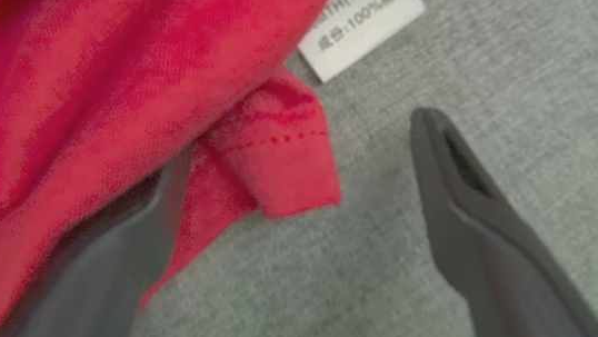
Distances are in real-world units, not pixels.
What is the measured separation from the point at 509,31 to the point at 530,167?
30mm

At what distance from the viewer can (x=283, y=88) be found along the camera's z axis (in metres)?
0.090

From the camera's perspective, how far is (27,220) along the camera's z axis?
0.070 meters

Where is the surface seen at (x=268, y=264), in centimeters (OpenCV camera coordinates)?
(-0.6, 1.7, 10.4)

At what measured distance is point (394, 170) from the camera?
11.1cm

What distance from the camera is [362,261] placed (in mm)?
109

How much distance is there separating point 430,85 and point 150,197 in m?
0.063

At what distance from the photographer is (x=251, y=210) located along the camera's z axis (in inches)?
3.94

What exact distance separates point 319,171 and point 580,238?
6.6 centimetres

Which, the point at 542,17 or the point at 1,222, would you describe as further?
the point at 542,17

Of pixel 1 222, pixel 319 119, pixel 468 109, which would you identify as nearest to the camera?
pixel 1 222

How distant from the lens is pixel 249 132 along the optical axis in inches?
3.49

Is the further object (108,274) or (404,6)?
(404,6)

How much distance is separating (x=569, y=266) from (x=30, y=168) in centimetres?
10.8

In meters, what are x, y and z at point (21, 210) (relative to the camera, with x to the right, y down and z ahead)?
(-0.036, 0.005, 0.070)

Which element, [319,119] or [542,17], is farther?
[542,17]

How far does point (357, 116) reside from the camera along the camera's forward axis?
10.9 centimetres

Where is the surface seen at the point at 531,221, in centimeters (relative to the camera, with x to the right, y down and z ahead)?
(4.9, 1.1, 11.9)

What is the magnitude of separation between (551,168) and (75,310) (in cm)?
9.9

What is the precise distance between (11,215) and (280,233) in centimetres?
4.8

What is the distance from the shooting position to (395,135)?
111 millimetres

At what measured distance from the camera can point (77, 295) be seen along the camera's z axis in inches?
2.67

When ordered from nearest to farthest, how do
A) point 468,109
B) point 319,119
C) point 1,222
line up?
point 1,222
point 319,119
point 468,109
